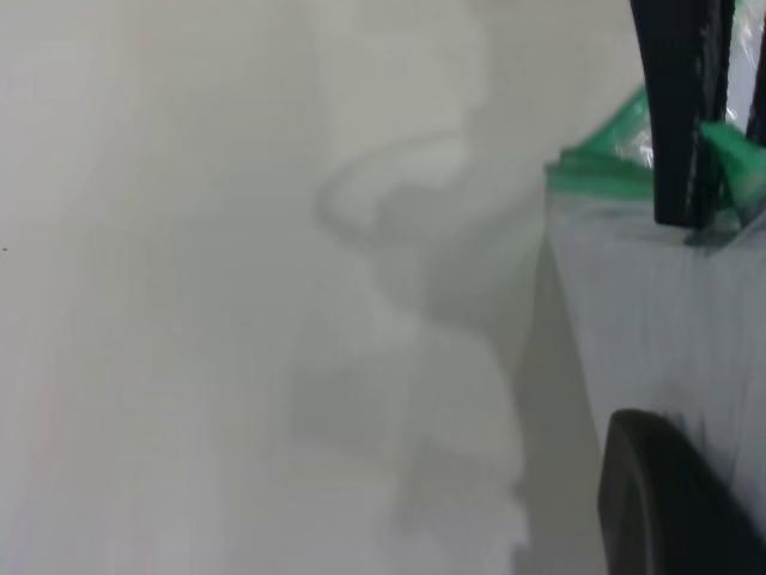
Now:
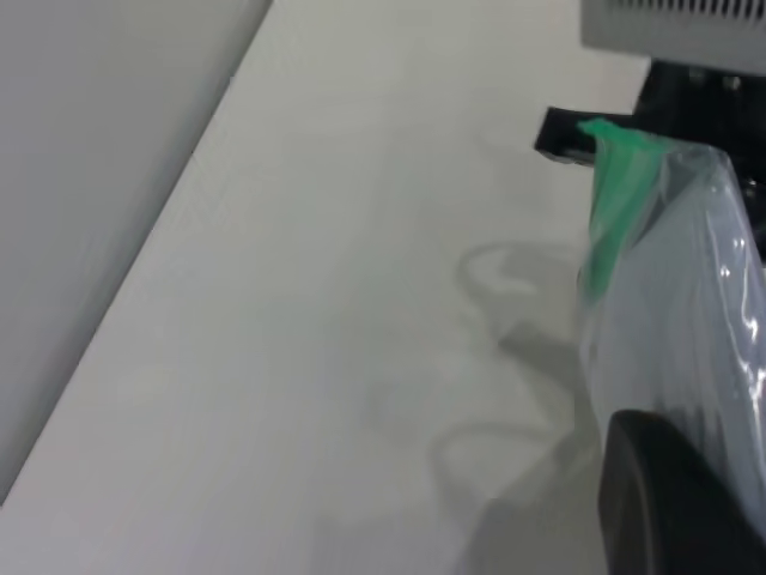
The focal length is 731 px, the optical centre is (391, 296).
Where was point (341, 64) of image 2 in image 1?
out of view
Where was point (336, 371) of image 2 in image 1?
[211, 323]
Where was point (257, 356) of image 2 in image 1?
[113, 325]
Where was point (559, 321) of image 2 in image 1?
[463, 195]
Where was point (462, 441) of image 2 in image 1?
[373, 375]
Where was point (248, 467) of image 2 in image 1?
[129, 469]
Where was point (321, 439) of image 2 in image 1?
[208, 412]
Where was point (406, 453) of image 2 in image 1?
[311, 406]
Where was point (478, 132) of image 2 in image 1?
out of view
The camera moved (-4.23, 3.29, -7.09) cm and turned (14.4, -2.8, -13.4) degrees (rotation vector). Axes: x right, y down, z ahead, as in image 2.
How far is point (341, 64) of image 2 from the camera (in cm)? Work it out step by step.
In image 1: out of view, so can't triangulate
Estimated depth: about 55.9 cm
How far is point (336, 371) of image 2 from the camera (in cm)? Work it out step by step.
In image 1: (211, 323)
Lens distortion: small
Without the rotation = (211, 323) rotated by (-14.4, 2.8, 13.4) degrees = (220, 469)
Shift in x = 220 - 336 = -116 px
Pixels from centre = 220 - 391 = -171 px
Depth = (focal length * move right - pixels from centre * move ahead) / shift = (731 * (-4.23) - (-171) * (-7.09)) / (-116) = (-3092.13 - 1212.39) / (-116) = -4304.52 / (-116) = 37.1 cm
